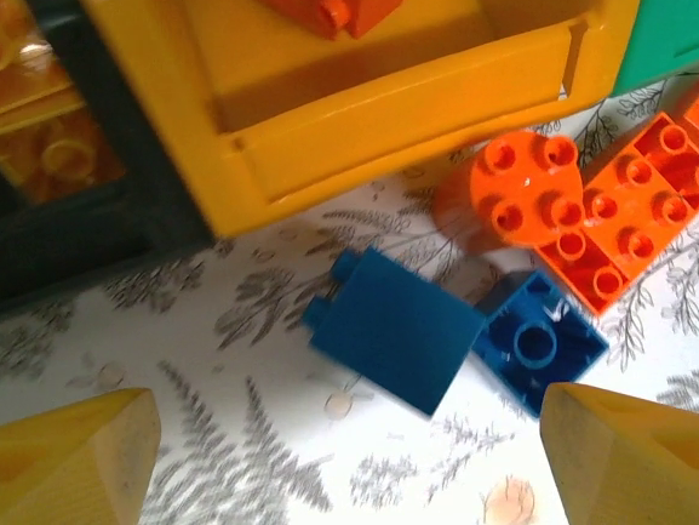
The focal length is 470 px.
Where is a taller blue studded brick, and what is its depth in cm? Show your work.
Pixel: (391, 325)
Edges: (336, 293), (459, 366)
Size in the image = sqrt((459 - 336)^2 + (366 - 293)^2) = 143 px
Actual size: about 3.8 cm
Distance = focal length * actual size / size in the image = 470 * 3.8 / 143 = 12.5 cm
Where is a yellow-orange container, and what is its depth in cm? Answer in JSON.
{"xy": [504, 49], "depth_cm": 11.9}
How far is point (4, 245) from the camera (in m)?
0.111
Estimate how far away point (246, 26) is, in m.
0.158
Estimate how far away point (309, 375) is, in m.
0.154
